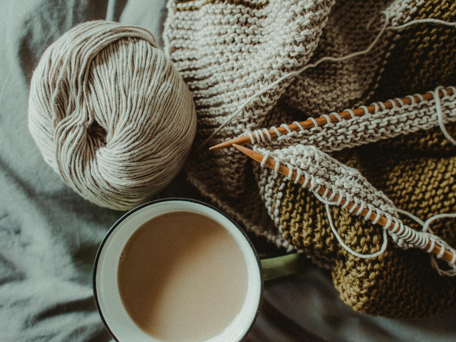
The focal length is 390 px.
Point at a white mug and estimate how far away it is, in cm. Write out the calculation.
Pixel: (113, 259)
Edge pixels: (93, 271), (262, 274)
Apparent size = √((262 − 93)² + (274 − 271)²) = 169 px
True size ≈ 8.9 cm
Depth = focal length × true size / apparent size = 390 × 8.9 / 169 = 20.5 cm
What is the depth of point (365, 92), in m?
0.238
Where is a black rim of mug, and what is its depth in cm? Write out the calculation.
Pixel: (162, 200)
Edge pixels: (96, 257), (257, 255)
Apparent size = √((257 − 96)² + (257 − 255)²) = 161 px
True size ≈ 8.2 cm
Depth = focal length × true size / apparent size = 390 × 8.2 / 161 = 19.9 cm
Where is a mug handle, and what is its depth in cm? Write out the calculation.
Pixel: (281, 266)
Edge pixels: (263, 271), (303, 260)
Apparent size = √((303 − 263)² + (271 − 260)²) = 41 px
True size ≈ 2.5 cm
Depth = focal length × true size / apparent size = 390 × 2.5 / 41 = 23.8 cm
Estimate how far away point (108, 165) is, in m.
0.195
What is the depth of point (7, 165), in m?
0.248
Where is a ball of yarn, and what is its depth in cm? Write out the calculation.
Pixel: (110, 114)
Edge pixels: (78, 26), (143, 201)
Apparent size = √((143 − 78)² + (201 − 26)²) = 187 px
True size ≈ 9.3 cm
Depth = focal length × true size / apparent size = 390 × 9.3 / 187 = 19.4 cm
